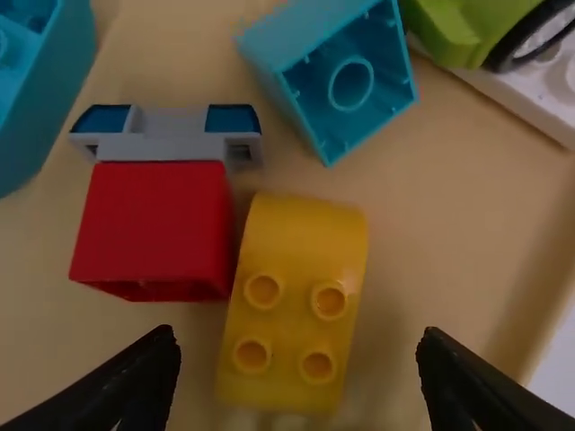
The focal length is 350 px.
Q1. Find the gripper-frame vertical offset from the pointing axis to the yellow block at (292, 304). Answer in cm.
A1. 1.5 cm up

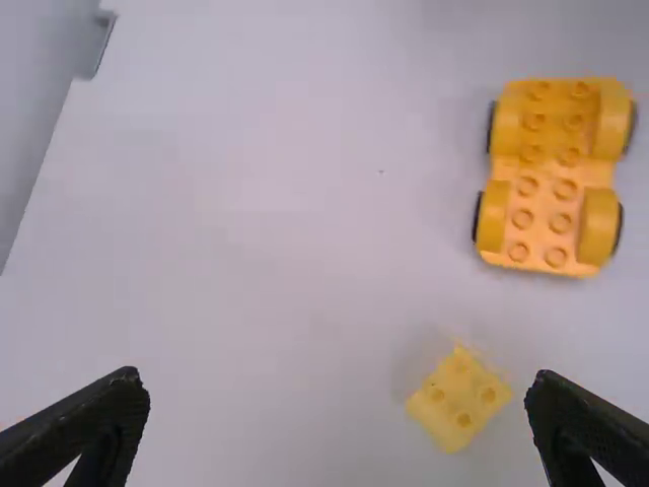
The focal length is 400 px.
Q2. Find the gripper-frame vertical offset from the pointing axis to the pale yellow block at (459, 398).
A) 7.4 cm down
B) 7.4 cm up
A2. A

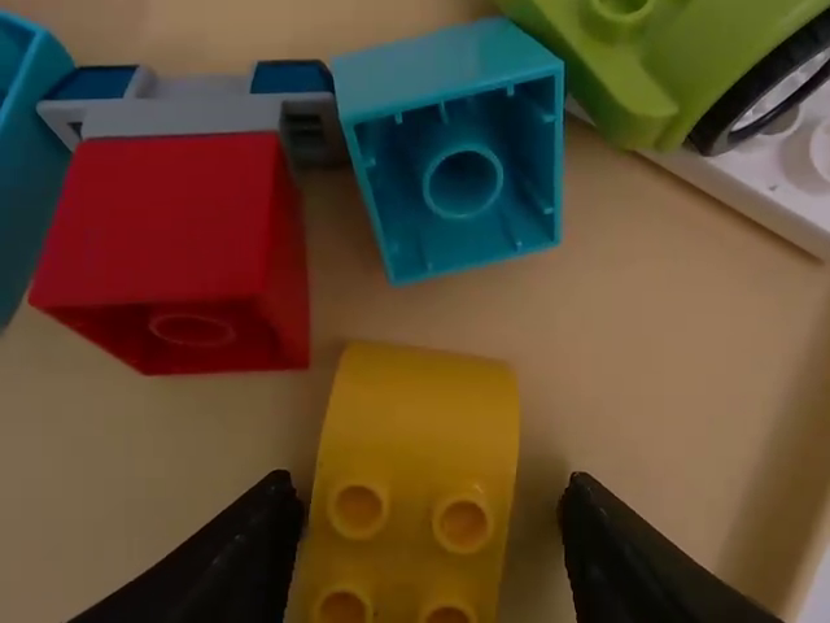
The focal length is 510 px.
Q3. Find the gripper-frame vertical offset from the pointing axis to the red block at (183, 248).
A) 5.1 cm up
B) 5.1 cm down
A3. A

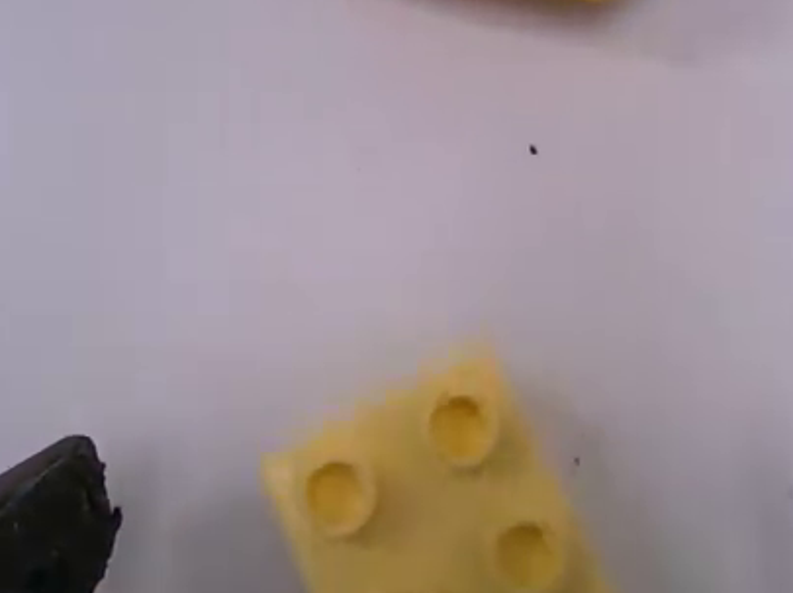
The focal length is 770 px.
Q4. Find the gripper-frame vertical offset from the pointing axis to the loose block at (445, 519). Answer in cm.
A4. 0.3 cm down

